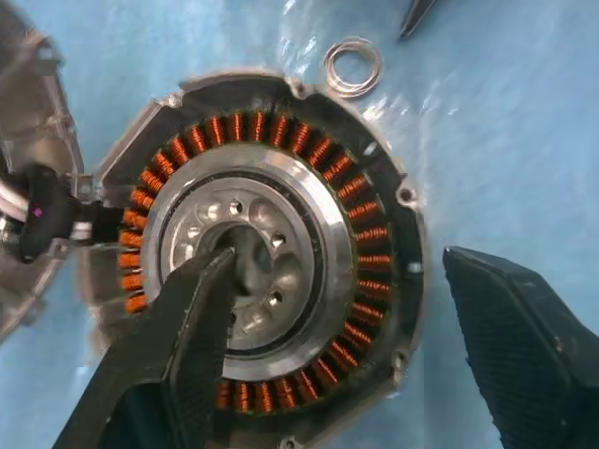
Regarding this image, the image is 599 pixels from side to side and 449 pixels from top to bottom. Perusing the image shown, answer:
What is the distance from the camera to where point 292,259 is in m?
0.10

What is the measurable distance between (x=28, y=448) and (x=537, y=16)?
0.26m

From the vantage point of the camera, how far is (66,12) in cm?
17.8

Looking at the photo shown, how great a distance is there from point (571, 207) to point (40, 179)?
0.527 ft

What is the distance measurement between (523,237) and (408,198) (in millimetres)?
57

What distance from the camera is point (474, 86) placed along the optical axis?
0.464ft

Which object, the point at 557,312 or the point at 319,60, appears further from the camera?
the point at 319,60

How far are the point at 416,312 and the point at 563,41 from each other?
4.53 inches

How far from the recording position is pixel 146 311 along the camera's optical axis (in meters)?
0.07

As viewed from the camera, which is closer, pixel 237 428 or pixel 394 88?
pixel 237 428

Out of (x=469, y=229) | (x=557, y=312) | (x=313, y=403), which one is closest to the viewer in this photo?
(x=557, y=312)

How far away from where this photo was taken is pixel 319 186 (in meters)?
0.10

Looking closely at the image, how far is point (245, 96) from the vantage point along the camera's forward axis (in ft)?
0.36

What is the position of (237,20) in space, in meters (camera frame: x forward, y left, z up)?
(0.164, 0.026, 0.085)

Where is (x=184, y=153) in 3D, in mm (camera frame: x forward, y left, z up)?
(113, 33, 20)

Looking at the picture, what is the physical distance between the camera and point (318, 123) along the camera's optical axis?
0.11 meters

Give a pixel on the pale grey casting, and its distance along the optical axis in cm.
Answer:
(11, 162), 10.1 cm

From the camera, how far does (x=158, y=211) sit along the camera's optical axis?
11.3 cm
